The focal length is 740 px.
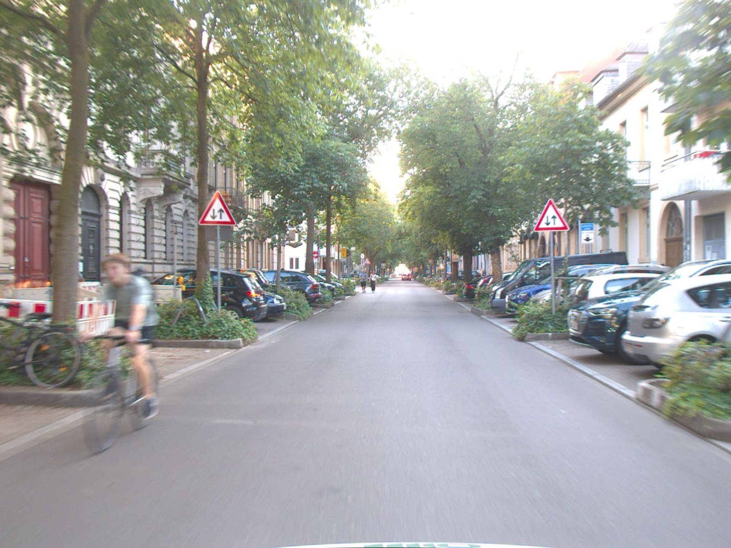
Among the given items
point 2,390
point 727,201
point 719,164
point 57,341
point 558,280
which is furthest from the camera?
point 727,201

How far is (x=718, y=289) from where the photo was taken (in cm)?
1050

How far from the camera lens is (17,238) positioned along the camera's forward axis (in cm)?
2000

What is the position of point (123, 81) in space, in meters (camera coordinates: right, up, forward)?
(-4.10, 3.10, 12.57)

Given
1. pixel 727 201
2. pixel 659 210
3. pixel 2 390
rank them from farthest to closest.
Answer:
pixel 659 210
pixel 727 201
pixel 2 390

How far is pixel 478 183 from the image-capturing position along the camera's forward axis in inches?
1171

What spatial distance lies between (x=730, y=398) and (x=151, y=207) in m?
26.2

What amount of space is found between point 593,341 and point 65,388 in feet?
27.6

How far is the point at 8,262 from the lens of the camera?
1875 centimetres

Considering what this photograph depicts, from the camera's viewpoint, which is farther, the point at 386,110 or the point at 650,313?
the point at 386,110

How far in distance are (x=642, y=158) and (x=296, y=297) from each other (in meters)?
14.9

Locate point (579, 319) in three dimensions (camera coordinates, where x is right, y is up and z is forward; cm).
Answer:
(387, -78, 1327)

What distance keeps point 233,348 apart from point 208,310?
150cm

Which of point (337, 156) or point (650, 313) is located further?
point (337, 156)

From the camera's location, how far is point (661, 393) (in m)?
8.63

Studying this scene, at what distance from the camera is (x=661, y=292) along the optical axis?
11.6 meters

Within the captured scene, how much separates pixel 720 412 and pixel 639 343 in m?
3.69

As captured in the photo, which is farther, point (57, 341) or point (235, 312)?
point (235, 312)

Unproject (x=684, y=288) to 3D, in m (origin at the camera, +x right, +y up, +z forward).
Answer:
(4.62, -0.20, 10.56)

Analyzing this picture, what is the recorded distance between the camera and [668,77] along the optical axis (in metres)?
8.51

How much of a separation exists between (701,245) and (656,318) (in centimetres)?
1537

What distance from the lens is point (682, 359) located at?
824 cm

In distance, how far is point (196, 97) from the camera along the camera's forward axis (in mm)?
18965
